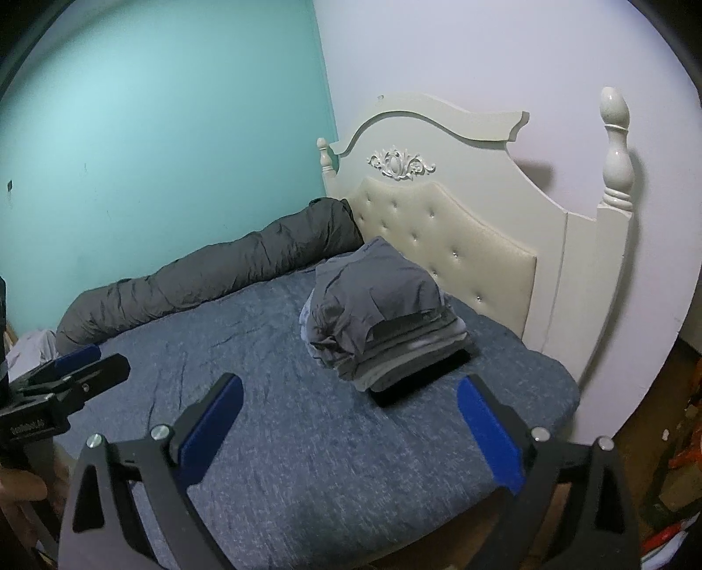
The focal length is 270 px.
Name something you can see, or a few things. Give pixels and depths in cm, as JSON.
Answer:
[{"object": "rolled grey duvet", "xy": [205, 280], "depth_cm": 109.2}, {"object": "blue bed", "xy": [263, 394], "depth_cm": 62.0}, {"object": "cream tufted headboard", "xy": [461, 228], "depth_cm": 64.6}]

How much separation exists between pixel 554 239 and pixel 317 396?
2.010ft

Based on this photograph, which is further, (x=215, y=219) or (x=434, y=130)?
(x=215, y=219)

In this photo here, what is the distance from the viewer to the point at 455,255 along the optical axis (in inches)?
27.81

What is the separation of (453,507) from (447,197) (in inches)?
27.37

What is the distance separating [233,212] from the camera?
1.315 m

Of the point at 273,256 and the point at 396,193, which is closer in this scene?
the point at 396,193

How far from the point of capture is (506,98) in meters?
0.424

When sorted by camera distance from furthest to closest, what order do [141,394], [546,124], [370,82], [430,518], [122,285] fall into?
[122,285] > [370,82] > [141,394] > [546,124] > [430,518]

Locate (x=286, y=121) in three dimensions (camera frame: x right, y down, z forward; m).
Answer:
(-0.352, -0.987, 1.199)

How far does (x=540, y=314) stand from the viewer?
1.686 ft

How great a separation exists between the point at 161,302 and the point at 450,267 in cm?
119.5

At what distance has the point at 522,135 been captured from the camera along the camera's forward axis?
445mm

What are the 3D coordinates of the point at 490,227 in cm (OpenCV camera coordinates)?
(33.1, -17.9, 56.7)

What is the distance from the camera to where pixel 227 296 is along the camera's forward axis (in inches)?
44.15

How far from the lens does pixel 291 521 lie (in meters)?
0.331

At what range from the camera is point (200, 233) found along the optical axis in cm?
128.3

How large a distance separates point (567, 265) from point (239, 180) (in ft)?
4.764
